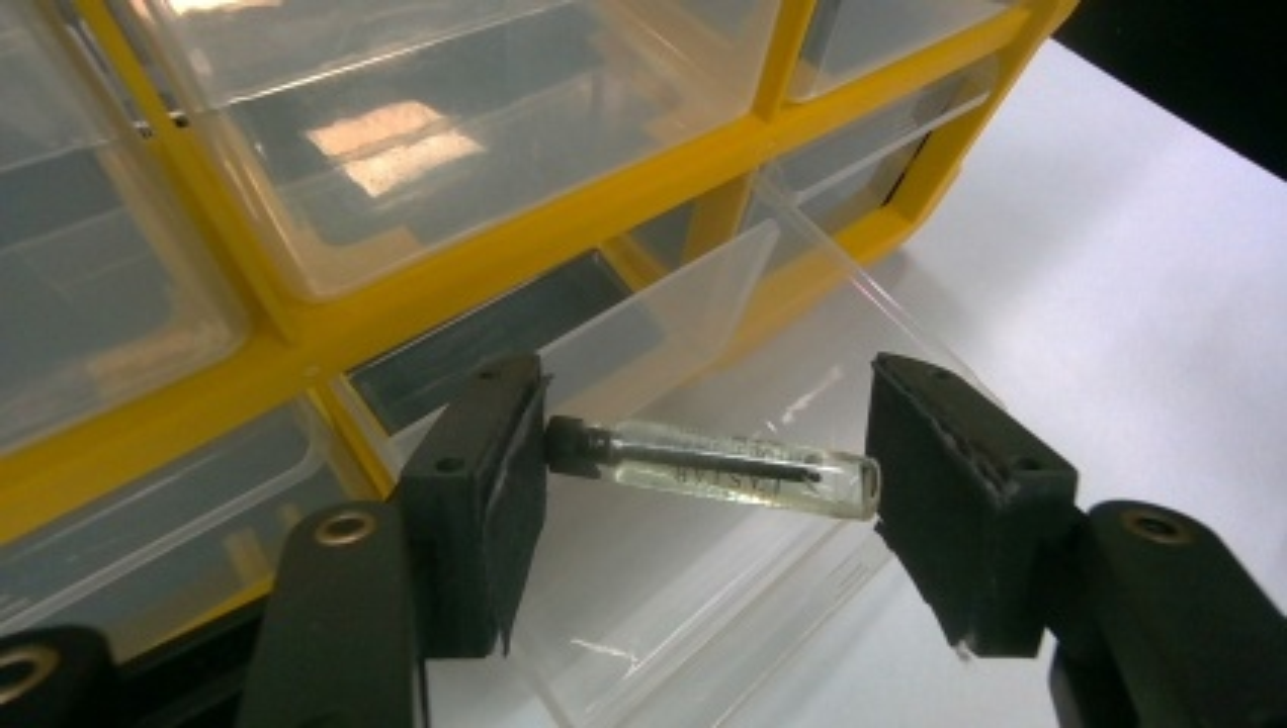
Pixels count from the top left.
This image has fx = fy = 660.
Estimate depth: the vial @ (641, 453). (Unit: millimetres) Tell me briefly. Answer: Close to 90 mm.
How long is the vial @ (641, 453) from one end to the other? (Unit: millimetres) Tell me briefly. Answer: Roughly 44 mm at its longest.
